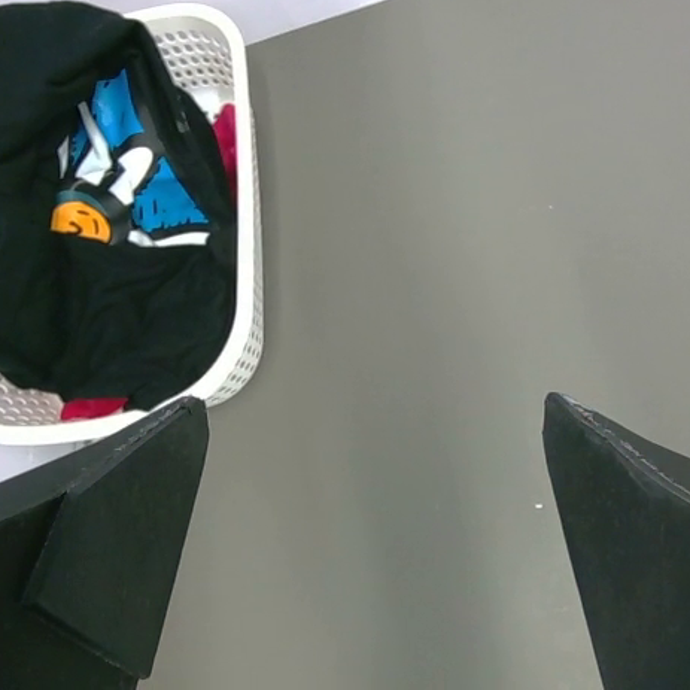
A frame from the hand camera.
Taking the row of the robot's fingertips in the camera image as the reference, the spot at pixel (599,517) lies below it.
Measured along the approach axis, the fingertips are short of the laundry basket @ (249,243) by 0.222 m.
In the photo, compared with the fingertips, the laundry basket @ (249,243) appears higher.
